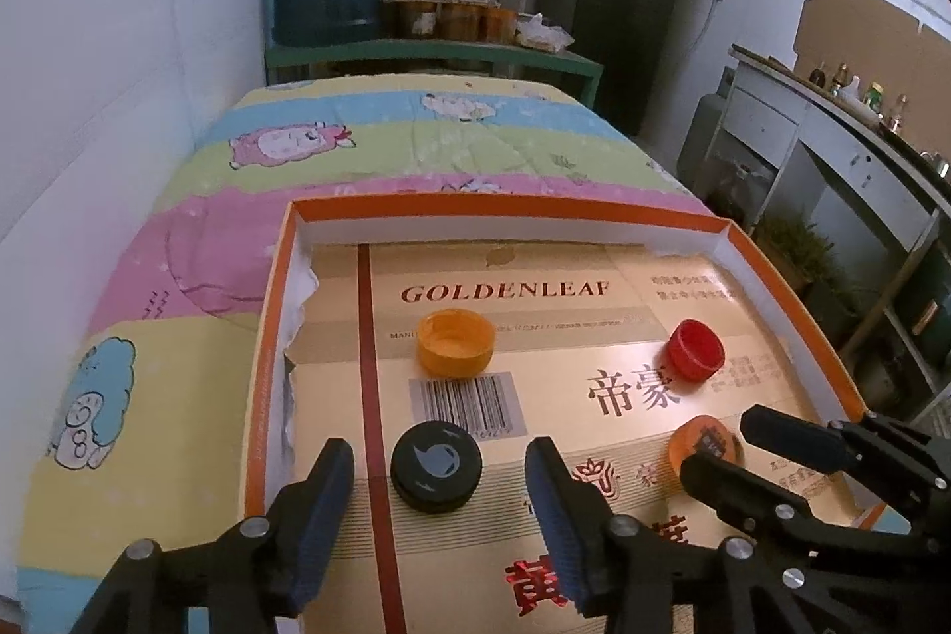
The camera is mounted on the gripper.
(1) I'd like to know the width of the black cap located at (437, 463). Report lengths in inches. Reply in plain English.
Solution: About 1 inch.
(2) Tell me which of the red cap located at (696, 352) and the black cap located at (437, 463) sits nearer to the lens. Reply in plain English.
Solution: The black cap, by the look of it.
(3) How far is the red cap located at (696, 352) located from the black cap located at (437, 463), in inches? Reply in plain English.
Solution: Roughly 6 inches.
